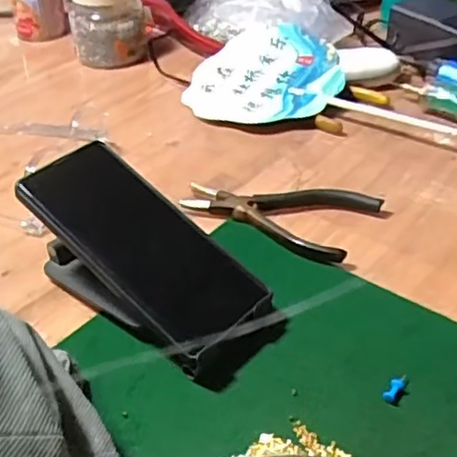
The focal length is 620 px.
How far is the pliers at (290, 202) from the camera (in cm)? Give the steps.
Edge pixels: (191, 183), (380, 215)
Real size parallel to the image plane: about 14.9 cm
Size in pixels = sqrt((380 - 191)^2 + (215 - 183)^2) = 192 px
Distance = focal length * real size / size in pixels = 620 * 14.9 / 192 = 48.1 cm
